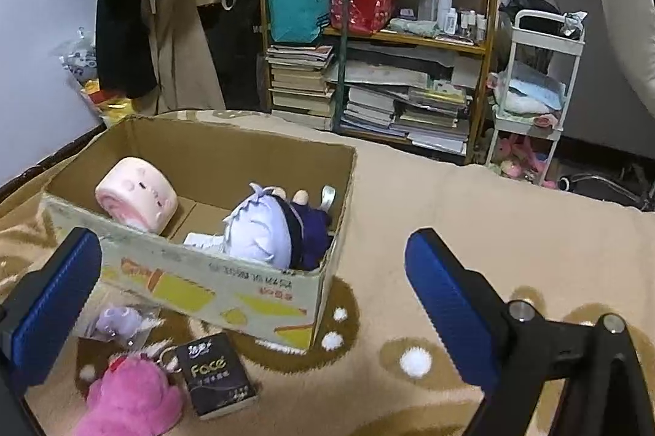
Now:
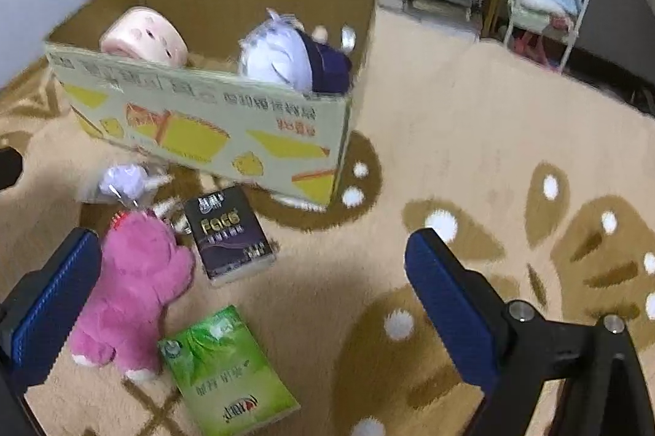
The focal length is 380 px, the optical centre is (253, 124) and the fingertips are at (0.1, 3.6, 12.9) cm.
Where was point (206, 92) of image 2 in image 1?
[192, 261]
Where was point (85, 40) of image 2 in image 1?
[81, 195]
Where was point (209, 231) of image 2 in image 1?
[198, 375]
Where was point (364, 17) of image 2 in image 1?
[343, 172]
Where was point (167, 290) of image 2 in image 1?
[160, 424]
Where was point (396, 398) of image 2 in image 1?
out of view
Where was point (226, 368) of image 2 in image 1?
out of view
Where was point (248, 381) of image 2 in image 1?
out of view
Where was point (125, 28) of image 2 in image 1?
[118, 179]
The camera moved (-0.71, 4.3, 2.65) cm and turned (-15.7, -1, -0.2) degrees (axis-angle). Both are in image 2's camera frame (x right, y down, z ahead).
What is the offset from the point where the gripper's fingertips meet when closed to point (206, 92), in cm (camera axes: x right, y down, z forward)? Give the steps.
In image 1: (192, 261)
Lens distortion: too large to triangulate
Depth ≈ 23.0 cm
Right of the camera = (x - centre x) · depth / focal length = (206 - 253) · 23.0 / 380 = -2.8 cm
Down from the camera = (y - centre y) · depth / focal length = (92 - 124) · 23.0 / 380 = -1.9 cm
Offset = (right, down, depth) - fingertips = (-2.8, -1.9, 23.0) - (0.1, 3.6, 12.9) = (-2.9, -5.5, 10.1) cm
Is that point where the fingertips would close? no
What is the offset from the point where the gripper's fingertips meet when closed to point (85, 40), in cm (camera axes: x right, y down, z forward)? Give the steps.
In image 1: (81, 195)
Lens distortion: too large to triangulate
Depth ≈ 31.5 cm
Right of the camera ≈ -15.2 cm
Down from the camera ≈ -7.7 cm
Offset = (right, down, depth) - fingertips = (-15.2, -7.7, 31.5) - (0.1, 3.6, 12.9) = (-15.3, -11.3, 18.6) cm
Is that point where the fingertips would close? no
